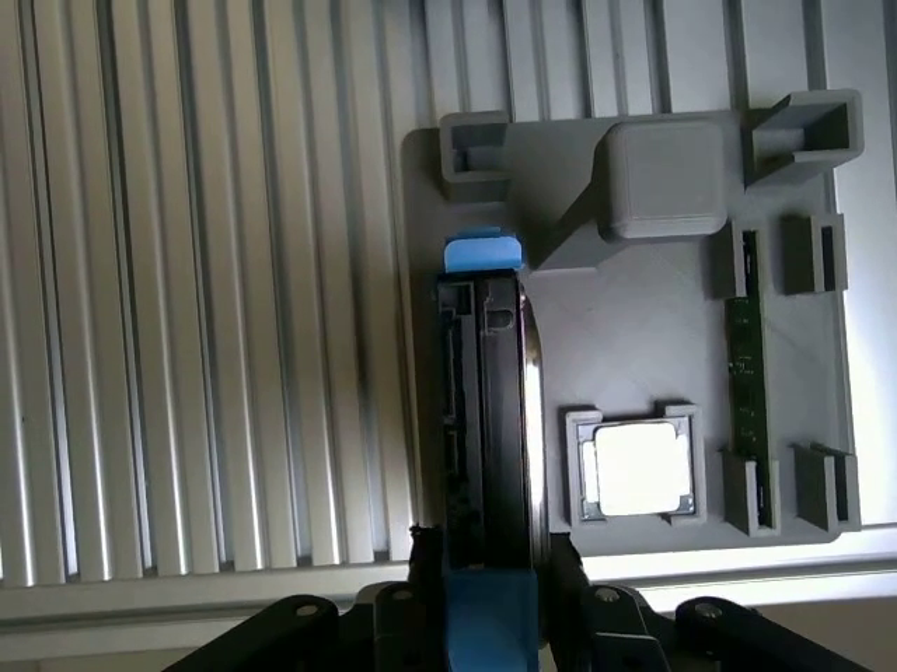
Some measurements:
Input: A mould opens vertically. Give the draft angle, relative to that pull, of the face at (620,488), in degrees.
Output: Approximately 89°.
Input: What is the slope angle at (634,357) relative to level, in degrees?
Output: Approximately 1°.
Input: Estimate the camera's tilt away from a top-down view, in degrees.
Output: Approximately 1°.
